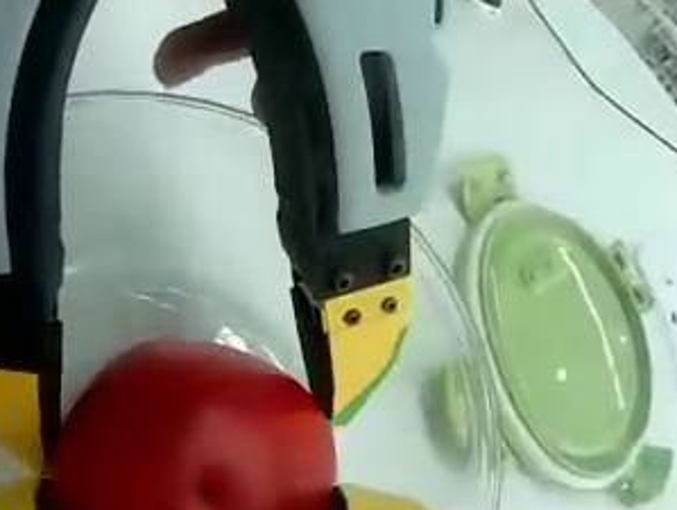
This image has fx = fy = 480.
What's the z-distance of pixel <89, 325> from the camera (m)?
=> Roughly 0.143 m
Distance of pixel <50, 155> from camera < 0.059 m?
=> No
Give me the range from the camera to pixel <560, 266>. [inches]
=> Roughly 10.3 in
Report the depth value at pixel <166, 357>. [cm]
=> Roughly 10.5 cm
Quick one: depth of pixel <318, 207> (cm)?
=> Roughly 9.7 cm
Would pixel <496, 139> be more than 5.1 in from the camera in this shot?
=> Yes
